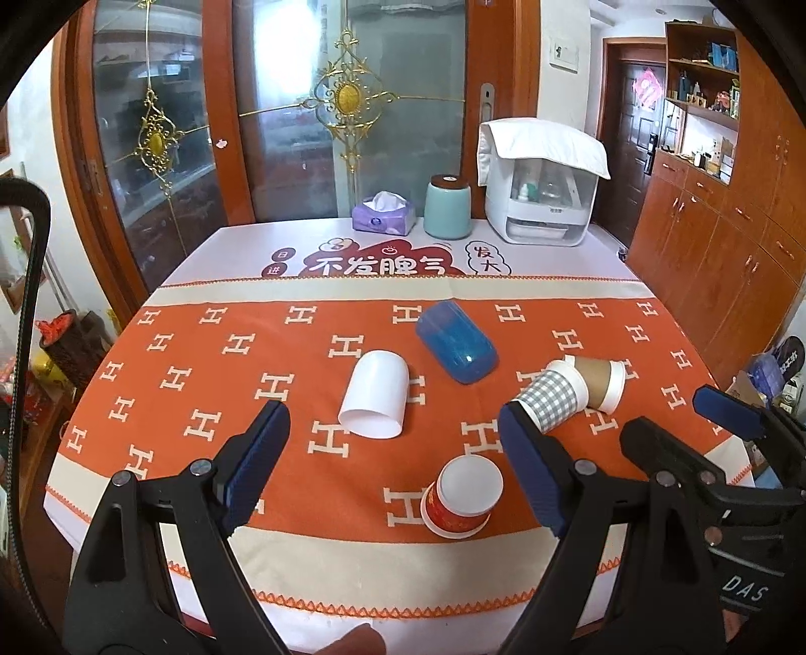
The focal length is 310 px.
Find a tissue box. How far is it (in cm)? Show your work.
Position in the image: (398, 221)
Endpoints: (352, 220), (415, 217)
Size in pixels = √((415 - 352)² + (220 - 217)²) = 63 px
Actual size ≈ 15.8 cm
Depth = focal length × actual size / size in pixels = 310 × 15.8 / 63 = 77.7 cm
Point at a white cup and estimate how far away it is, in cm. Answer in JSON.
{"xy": [373, 405], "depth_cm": 31.1}
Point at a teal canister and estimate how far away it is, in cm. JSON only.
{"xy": [446, 219], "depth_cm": 69.2}
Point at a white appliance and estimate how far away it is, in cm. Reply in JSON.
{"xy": [541, 171], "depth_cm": 61.4}
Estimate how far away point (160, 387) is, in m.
0.375
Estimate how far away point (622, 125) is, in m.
2.189
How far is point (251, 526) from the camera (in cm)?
24.5
